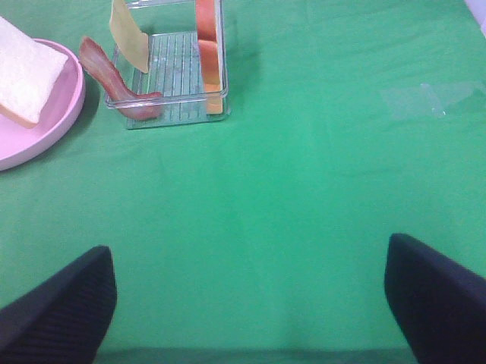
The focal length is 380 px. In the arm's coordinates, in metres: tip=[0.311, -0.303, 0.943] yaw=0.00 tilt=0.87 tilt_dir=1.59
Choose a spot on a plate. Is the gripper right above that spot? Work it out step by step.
Plate: pixel (20, 143)
Going straight down, the gripper lands at: (246, 347)
Gap right in the picture ≈ -0.247 m
Gap up in the picture ≈ 0.207 m
Picture right, in the arm's axes = (cos(yaw), sin(yaw)) = (cos(0.00), sin(0.00)) = (1.000, 0.000)
Picture up, in the arm's axes = (-sin(yaw), cos(yaw)) = (0.000, 1.000)
Move = gap right · picture right + gap up · picture up = -0.247 · (1.000, 0.000) + 0.207 · (0.000, 1.000) = (-0.247, 0.207) m
Goal = tip + move = (0.311, -0.303) + (-0.247, 0.207) = (0.064, -0.096) m
Distance to move = √((-0.247)² + 0.207²) = 0.322 m
Lined up (within 0.02 m)? 0.322 ≥ 0.02, so no
